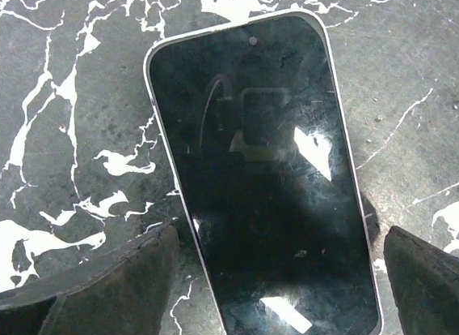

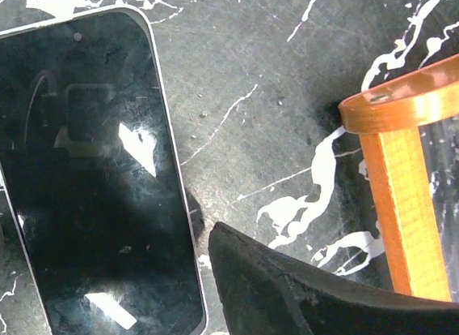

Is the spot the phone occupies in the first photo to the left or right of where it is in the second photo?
right
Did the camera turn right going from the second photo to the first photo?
no
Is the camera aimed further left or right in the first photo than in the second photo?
left
